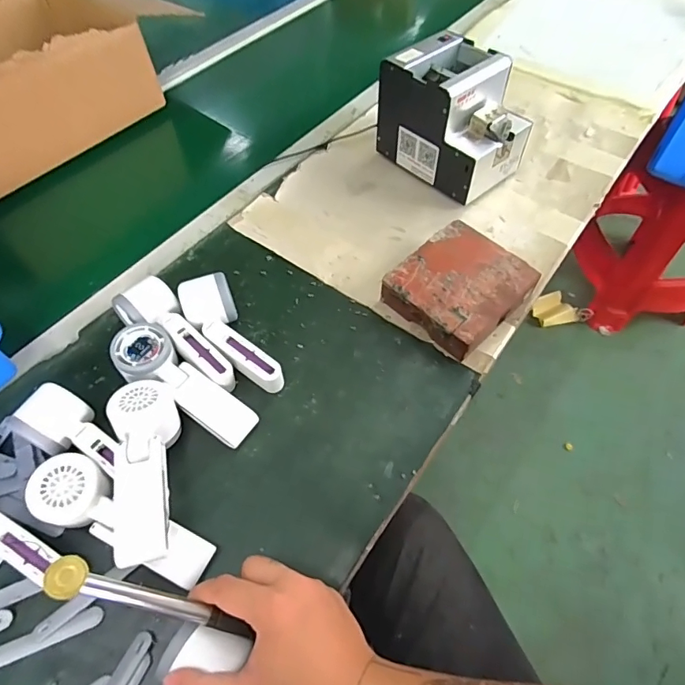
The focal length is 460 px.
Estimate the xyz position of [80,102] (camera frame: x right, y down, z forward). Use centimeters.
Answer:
(-39.5, -36.3, 69.9)

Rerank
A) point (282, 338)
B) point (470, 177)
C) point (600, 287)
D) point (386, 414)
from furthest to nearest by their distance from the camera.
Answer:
1. point (600, 287)
2. point (470, 177)
3. point (282, 338)
4. point (386, 414)

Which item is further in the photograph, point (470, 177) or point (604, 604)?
point (604, 604)

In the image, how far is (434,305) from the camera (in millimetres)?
522

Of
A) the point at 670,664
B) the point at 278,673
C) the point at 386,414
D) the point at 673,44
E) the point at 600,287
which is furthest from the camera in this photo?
the point at 600,287

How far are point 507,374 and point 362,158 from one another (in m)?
0.84

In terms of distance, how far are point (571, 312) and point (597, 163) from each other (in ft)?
2.67

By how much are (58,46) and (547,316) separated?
1338 mm

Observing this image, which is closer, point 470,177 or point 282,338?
point 282,338

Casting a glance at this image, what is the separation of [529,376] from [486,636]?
98.3 centimetres

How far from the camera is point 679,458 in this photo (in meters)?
1.21

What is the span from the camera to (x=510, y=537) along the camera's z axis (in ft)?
3.71

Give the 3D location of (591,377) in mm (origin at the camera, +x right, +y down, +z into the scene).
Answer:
(719, 101, 1337)

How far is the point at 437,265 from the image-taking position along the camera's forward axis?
55.1 cm

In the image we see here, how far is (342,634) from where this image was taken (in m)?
0.33

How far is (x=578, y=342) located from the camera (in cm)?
141.6

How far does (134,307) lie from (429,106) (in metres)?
0.44

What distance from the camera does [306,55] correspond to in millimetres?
1616

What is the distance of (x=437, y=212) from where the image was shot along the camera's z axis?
0.66 meters

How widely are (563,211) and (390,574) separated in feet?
1.75

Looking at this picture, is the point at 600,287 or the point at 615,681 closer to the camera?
the point at 615,681

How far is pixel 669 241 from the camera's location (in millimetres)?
1140

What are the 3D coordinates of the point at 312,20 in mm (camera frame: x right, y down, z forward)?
(-101, -1066, 1534)
